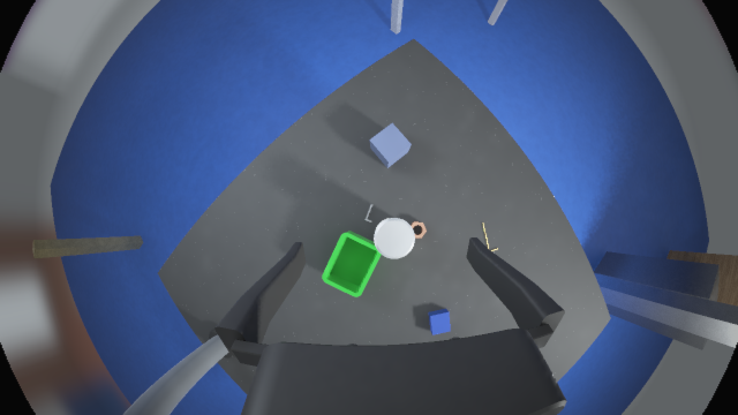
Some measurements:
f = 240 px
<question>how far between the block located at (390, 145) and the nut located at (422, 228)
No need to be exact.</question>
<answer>0.2 meters</answer>
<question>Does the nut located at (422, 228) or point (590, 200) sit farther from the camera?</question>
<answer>point (590, 200)</answer>
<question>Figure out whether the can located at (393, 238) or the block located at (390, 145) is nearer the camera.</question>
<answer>the can</answer>
